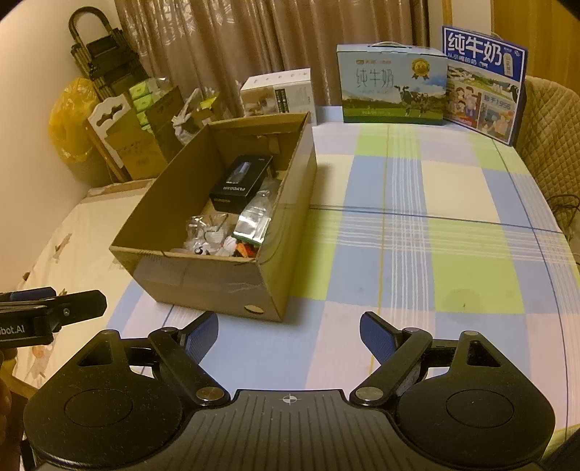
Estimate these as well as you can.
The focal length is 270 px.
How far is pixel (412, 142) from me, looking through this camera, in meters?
0.554 meters or so.

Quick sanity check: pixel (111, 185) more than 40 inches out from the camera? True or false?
true

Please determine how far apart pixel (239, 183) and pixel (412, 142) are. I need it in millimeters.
Just about 411 millimeters.

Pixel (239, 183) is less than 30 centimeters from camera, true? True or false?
false

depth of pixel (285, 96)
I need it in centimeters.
Maybe 60.1 centimeters.

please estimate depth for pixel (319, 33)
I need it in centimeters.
Around 113.4 centimeters.

